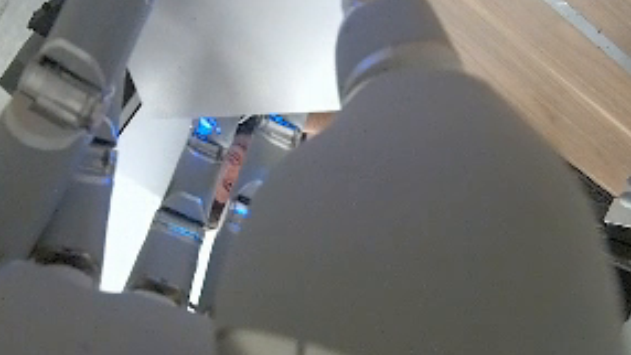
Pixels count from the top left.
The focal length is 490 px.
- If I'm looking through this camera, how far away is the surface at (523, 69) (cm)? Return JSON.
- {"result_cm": 72.0}
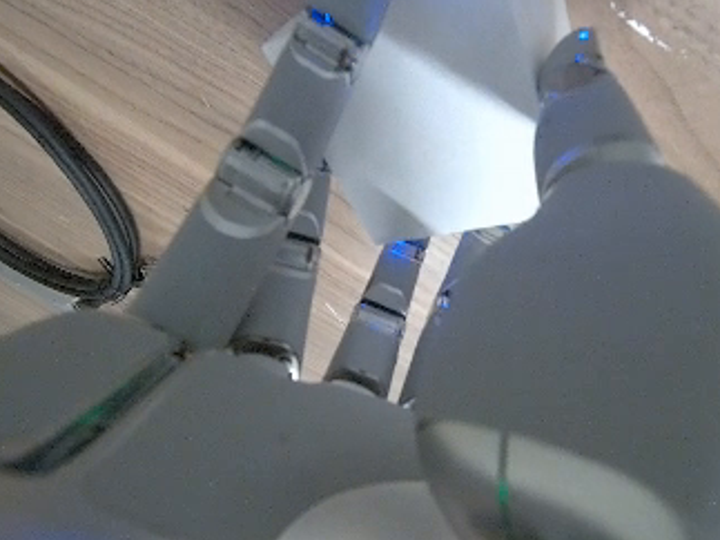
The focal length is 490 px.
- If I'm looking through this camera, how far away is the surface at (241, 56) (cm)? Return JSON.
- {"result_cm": 22.4}
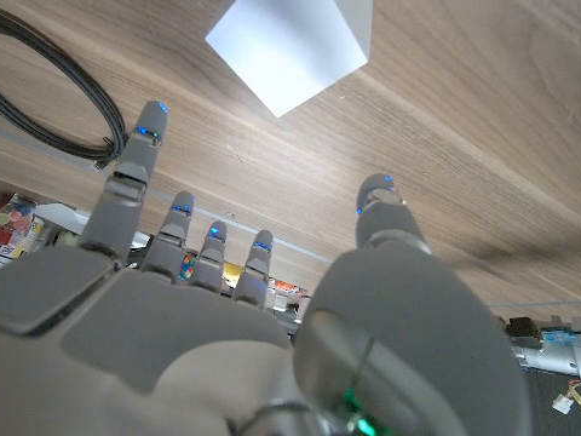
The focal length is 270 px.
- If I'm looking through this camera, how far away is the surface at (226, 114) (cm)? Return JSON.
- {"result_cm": 28.1}
